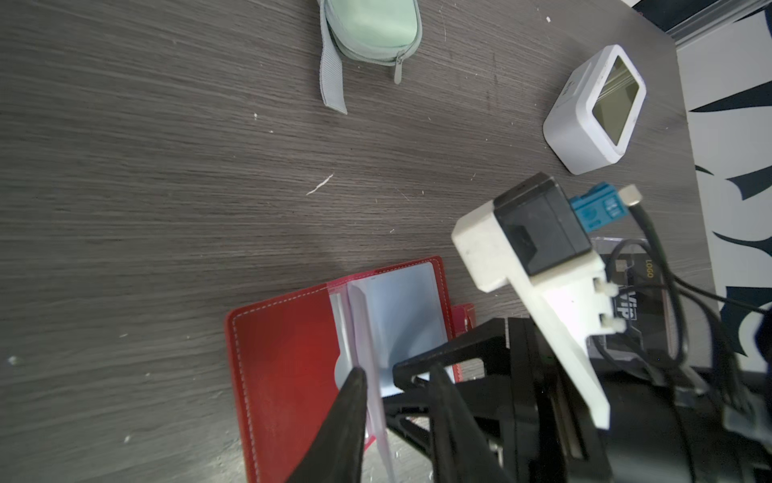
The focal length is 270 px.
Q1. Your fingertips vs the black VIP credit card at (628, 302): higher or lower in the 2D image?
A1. The fingertips are lower in the 2D image.

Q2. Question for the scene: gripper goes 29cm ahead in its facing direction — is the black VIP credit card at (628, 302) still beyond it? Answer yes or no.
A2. no

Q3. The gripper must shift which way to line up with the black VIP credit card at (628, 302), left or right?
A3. My answer: right.

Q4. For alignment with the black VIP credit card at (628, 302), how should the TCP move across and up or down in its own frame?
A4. You'd move 21.7cm to the right and 7.3cm down.

